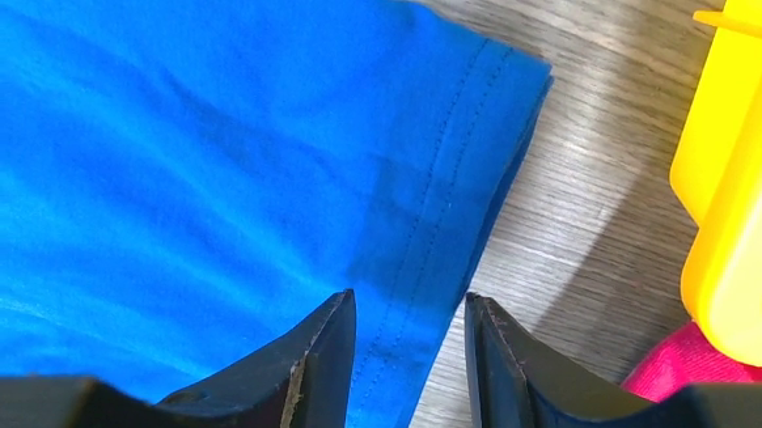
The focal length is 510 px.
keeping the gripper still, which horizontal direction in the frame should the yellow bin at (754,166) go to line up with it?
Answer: Left.
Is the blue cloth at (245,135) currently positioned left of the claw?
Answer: Yep.
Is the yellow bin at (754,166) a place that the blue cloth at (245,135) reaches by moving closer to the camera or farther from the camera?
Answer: Closer.
